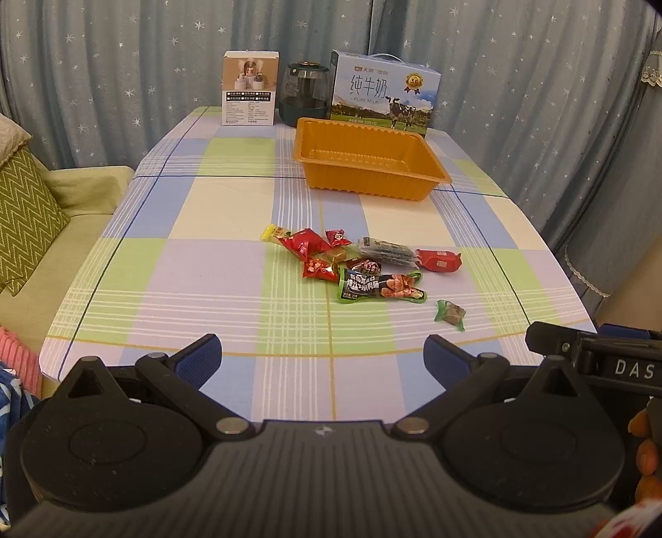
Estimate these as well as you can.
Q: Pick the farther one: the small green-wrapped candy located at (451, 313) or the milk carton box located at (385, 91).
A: milk carton box
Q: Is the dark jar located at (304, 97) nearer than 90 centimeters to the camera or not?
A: Yes.
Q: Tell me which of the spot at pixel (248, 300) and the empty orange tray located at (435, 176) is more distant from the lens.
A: empty orange tray located at (435, 176)
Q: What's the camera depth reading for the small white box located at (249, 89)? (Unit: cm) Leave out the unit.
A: 64.8
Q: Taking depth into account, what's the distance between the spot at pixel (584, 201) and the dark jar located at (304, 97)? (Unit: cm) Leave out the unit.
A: 139.9
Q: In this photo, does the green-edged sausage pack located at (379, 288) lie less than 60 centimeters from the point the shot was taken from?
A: Yes.
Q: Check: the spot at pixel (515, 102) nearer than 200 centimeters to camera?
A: Yes.
